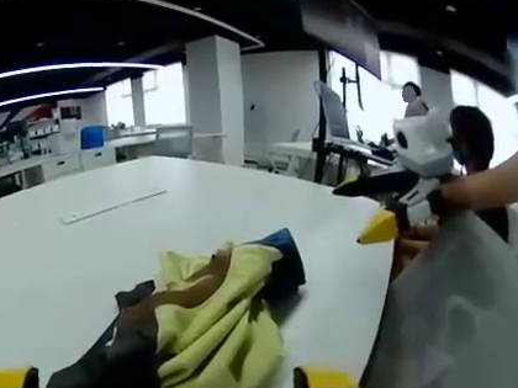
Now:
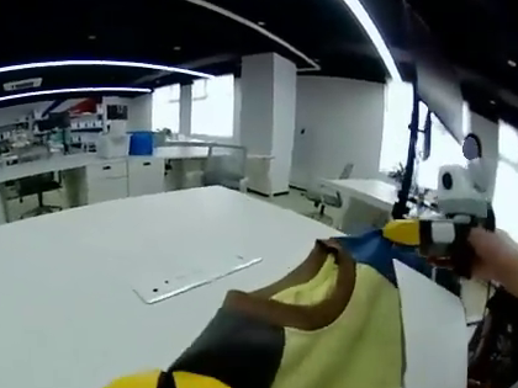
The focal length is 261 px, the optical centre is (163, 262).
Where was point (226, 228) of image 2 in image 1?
[146, 178]
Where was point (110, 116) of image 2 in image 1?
[63, 117]
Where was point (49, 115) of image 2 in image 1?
[7, 126]
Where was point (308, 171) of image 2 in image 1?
[263, 145]
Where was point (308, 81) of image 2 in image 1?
[254, 59]
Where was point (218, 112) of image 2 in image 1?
[170, 101]
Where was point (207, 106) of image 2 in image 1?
[159, 96]
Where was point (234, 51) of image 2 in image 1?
[178, 39]
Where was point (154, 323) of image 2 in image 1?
[69, 232]
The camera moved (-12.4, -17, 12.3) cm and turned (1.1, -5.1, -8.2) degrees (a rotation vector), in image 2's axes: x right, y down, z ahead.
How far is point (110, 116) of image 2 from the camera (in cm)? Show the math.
In image 1: (63, 117)
Lens distortion: too large to triangulate
Depth by eye ≈ 465.3 cm
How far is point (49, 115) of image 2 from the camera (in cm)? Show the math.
In image 1: (7, 126)
Lens distortion: too large to triangulate
Depth by eye ≈ 488.1 cm
